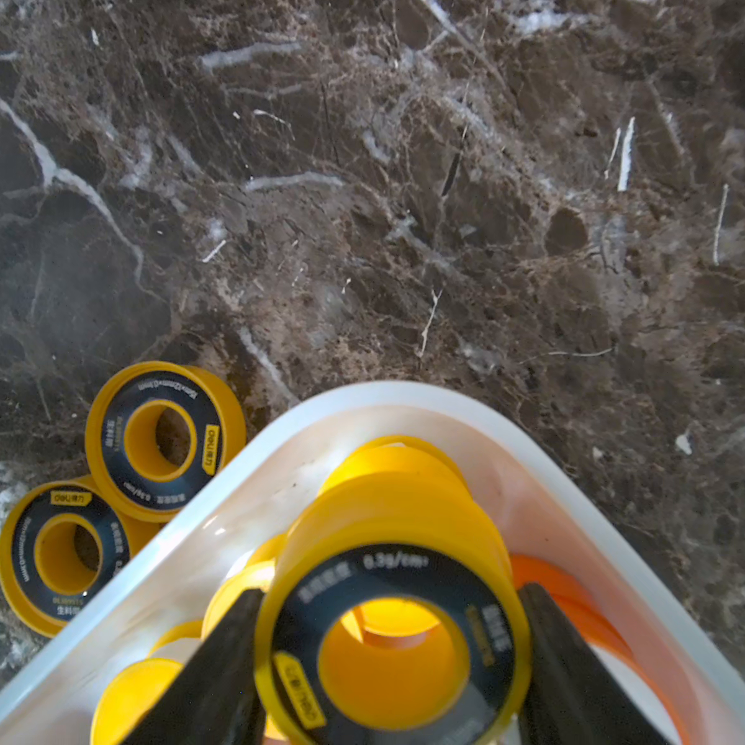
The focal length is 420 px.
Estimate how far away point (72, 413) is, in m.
0.179
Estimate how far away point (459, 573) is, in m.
0.076
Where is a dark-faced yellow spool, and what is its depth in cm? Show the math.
Position in the image: (395, 536)
Edges: (269, 591), (514, 591)
Size in the image = 514 - 269 = 245 px
Real size ≈ 4.5 cm
Distance = focal length · real size / size in the image = 420 · 4.5 / 245 = 7.7 cm
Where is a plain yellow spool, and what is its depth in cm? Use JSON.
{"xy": [130, 699], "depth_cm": 13.3}
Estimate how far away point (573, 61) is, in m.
0.161
